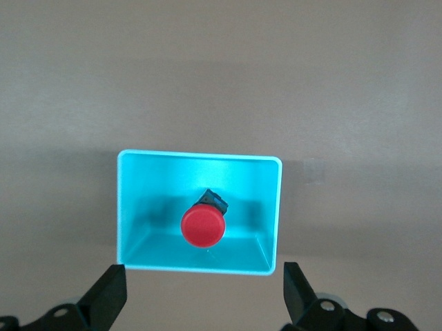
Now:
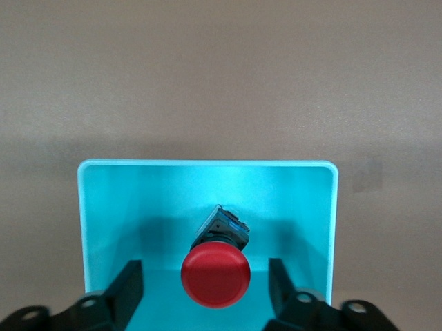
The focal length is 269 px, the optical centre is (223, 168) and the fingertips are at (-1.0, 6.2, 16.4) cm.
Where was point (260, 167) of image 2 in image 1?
[237, 161]
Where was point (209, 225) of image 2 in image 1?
[200, 199]
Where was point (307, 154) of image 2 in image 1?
[270, 153]
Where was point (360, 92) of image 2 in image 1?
[310, 113]
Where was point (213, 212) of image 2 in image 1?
[204, 192]
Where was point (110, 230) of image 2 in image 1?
[132, 201]
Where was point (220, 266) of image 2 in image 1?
[206, 219]
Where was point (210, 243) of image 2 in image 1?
[200, 205]
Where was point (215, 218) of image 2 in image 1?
[204, 195]
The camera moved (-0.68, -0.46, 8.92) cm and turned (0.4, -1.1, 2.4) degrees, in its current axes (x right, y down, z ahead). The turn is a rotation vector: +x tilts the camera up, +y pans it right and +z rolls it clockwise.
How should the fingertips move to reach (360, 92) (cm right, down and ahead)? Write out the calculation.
Same point in image 1: (310, 113)
Lens distortion: small
With the camera's turn undone = (310, 113) rotated by (-0.4, 1.1, -2.4) degrees = (313, 111)
Disparity in x = 313 − 360 = -47 px
Pixels from centre = 313 − 223 = 90 px
Depth = (focal length × move right − pixels from centre × move ahead) / disparity = (269 × (-0.68) − 90 × 8.92) / (-47) = (-182.92 − 802.8) / (-47) = -985.72 / (-47) = 21.0 cm
Right of the camera ≈ 10.9 cm
Down from the camera ≈ -6.0 cm
Offset = (right, down, depth) − fingertips = (10.9, -6.0, 21.0) − (-1.0, 6.2, 16.4) = (11.9, -12.2, 4.6) cm
Between the fingers? no
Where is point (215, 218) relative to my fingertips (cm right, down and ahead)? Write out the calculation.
Same point in image 1: (204, 195)
Lens distortion: small
With the camera's turn undone = (204, 195) rotated by (-0.4, 1.1, -2.4) degrees = (210, 198)
Disparity in y = 198 − 218 = -20 px
Pixels from centre = 198 − 168 = 30 px
Depth = (focal length × move down − pixels from centre × move ahead) / disparity = (269 × (-0.46) − 30 × 8.92) / (-20) = (-123.74 − 267.6) / (-20) = -391.34 / (-20) = 19.6 cm
Right of the camera = (x − centre x) × depth / focal length = (215 − 223) × 19.6 / 269 = -0.6 cm
Down from the camera = (y − centre y) × depth / focal length = (218 − 168) × 19.6 / 269 = 3.6 cm
Offset = (right, down, depth) − fingertips = (-0.6, 3.6, 19.6) − (-1.0, 6.2, 16.4) = (0.4, -2.6, 3.2) cm
Between the fingers? no
